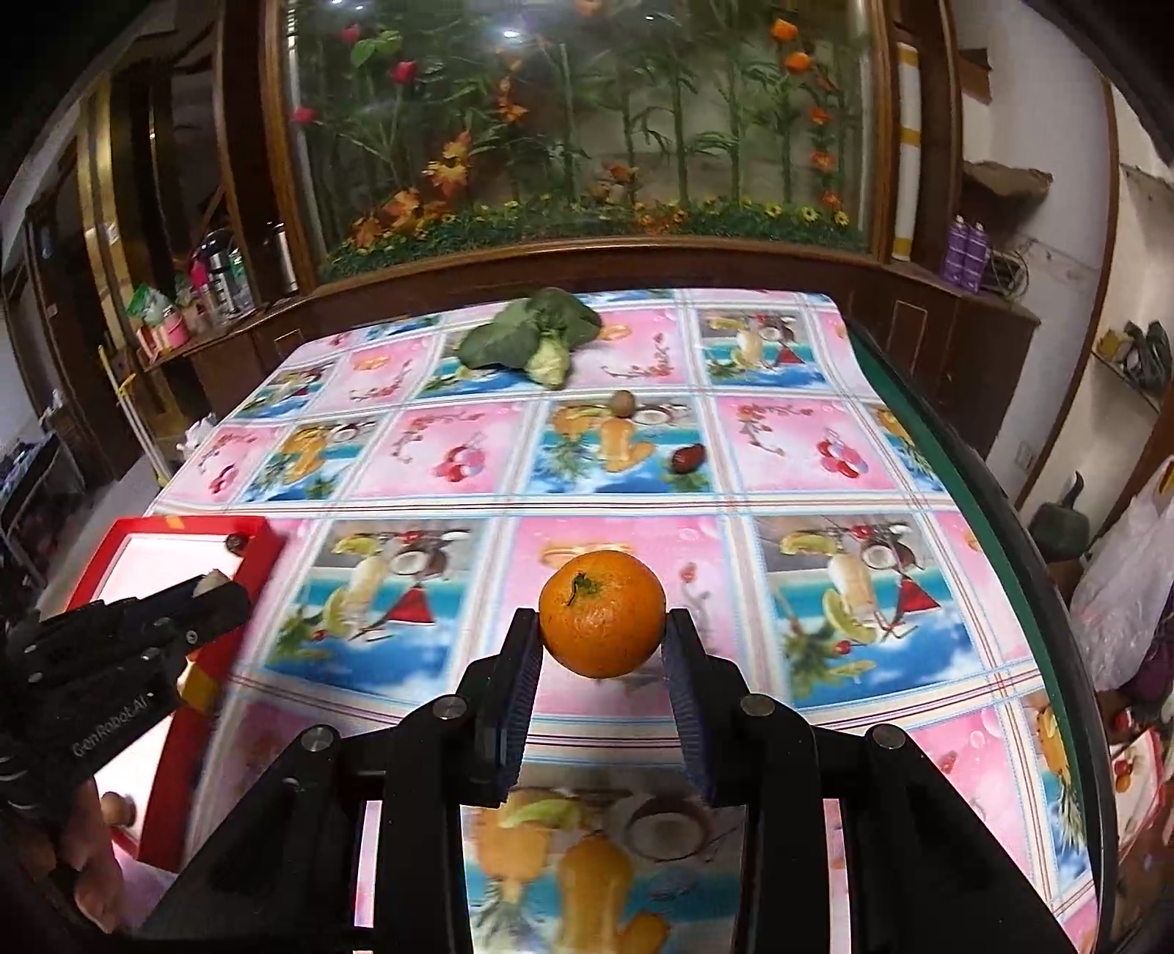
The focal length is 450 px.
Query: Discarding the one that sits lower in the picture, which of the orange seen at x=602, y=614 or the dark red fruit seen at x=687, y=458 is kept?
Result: the dark red fruit
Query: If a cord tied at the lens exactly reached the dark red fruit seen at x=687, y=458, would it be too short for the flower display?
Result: yes
